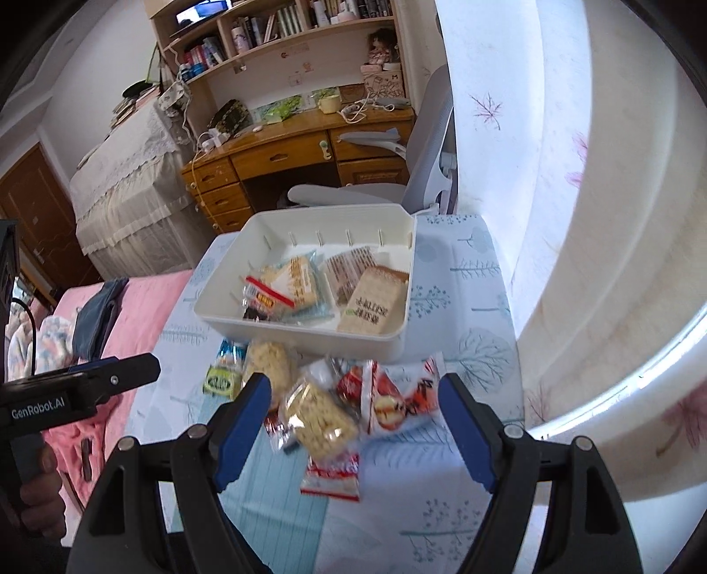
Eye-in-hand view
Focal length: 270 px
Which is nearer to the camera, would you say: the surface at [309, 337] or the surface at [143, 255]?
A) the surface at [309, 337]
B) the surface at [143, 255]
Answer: A
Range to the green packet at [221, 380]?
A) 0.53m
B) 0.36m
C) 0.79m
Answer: B
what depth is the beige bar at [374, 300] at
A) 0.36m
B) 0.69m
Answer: A
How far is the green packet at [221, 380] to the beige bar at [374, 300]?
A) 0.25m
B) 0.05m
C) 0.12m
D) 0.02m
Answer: A
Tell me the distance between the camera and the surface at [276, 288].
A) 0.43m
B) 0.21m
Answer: A
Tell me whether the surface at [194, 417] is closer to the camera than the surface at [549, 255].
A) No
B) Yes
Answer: A
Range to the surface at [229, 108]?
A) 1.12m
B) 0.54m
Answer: A
